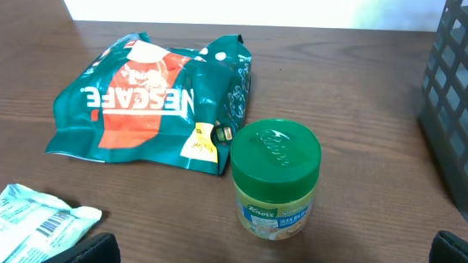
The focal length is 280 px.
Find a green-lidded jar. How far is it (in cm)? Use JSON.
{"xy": [275, 179], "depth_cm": 18.1}
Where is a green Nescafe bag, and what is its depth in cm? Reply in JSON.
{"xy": [159, 97], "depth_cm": 29.0}
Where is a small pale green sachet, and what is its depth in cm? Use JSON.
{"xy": [28, 228], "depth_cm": 21.4}
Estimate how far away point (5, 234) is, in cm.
20.7
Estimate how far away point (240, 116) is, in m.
0.315
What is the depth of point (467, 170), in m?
0.226
